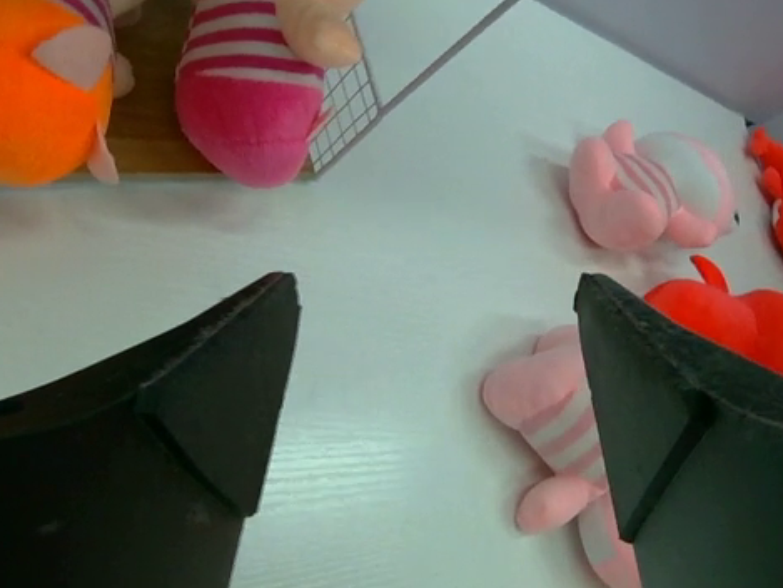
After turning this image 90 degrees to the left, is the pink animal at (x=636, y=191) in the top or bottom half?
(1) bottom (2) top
(2) top

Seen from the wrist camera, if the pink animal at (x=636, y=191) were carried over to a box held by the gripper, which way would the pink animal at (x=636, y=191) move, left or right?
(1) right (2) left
(2) left

